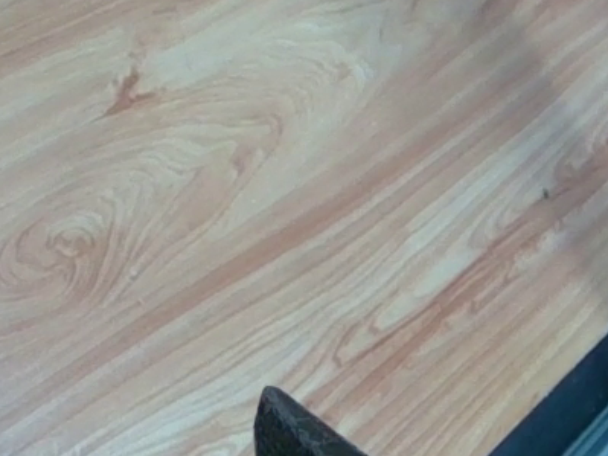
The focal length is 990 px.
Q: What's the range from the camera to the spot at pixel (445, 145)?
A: 47.1 centimeters
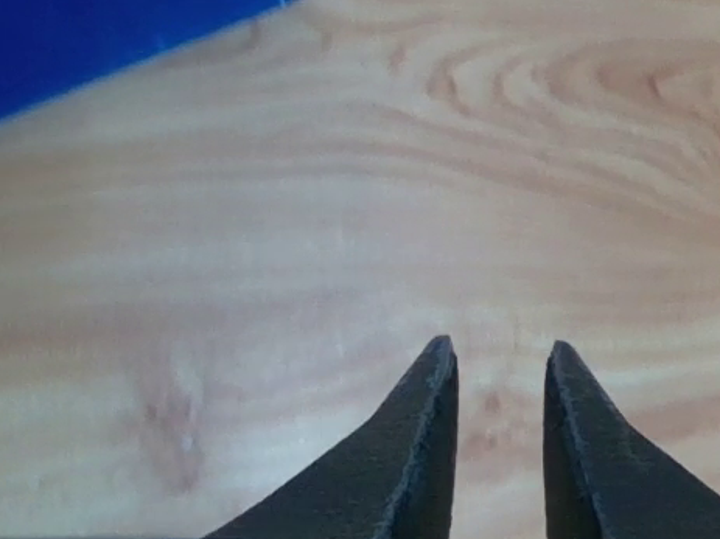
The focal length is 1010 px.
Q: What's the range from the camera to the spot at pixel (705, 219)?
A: 31.7 centimeters
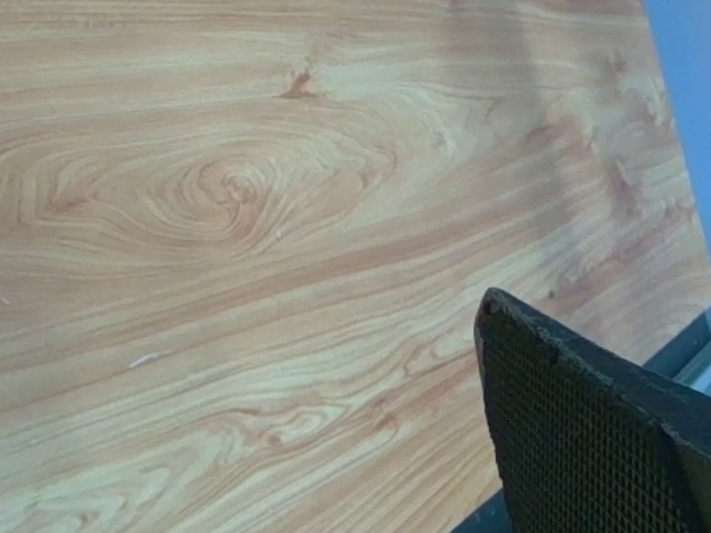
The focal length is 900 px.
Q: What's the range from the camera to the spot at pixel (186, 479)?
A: 29.4 centimeters
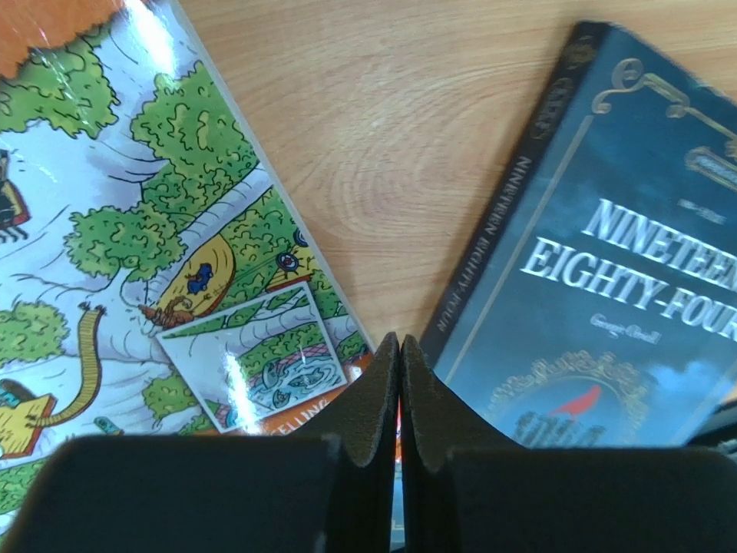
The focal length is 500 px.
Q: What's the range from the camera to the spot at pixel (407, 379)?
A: 10.4 centimeters
